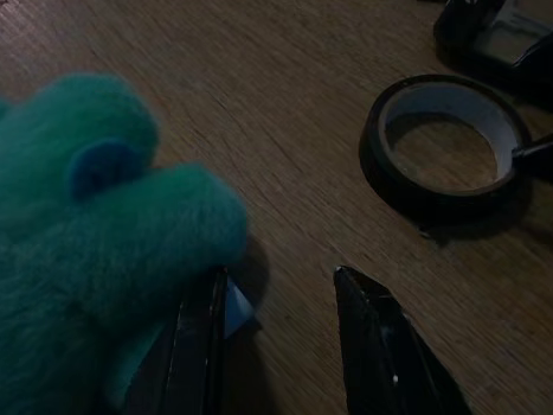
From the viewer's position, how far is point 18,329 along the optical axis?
0.079 metres

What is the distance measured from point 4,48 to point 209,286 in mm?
126

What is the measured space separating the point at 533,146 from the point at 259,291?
0.274 feet

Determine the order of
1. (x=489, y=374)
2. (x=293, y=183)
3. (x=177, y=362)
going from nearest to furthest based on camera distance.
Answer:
(x=177, y=362)
(x=489, y=374)
(x=293, y=183)

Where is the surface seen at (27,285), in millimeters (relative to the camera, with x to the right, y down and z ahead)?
(-44, 14, 82)

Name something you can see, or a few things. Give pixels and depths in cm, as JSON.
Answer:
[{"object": "teal plush toy", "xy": [21, 262], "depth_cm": 8.3}]

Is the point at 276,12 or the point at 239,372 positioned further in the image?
the point at 276,12

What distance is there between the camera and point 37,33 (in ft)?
0.544

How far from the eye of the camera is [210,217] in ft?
0.335

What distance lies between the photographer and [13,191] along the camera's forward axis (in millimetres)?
88

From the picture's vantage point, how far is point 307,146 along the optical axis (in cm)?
15.0

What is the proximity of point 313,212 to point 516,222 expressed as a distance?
59mm

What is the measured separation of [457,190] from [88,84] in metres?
0.106

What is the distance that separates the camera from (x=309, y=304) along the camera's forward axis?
12.5 cm

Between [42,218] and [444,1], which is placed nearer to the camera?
[42,218]

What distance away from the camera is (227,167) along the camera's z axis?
14.4cm

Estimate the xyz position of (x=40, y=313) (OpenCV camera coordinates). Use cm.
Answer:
(-4.2, 1.9, 8.1)

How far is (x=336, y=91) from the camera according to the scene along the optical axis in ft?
0.527
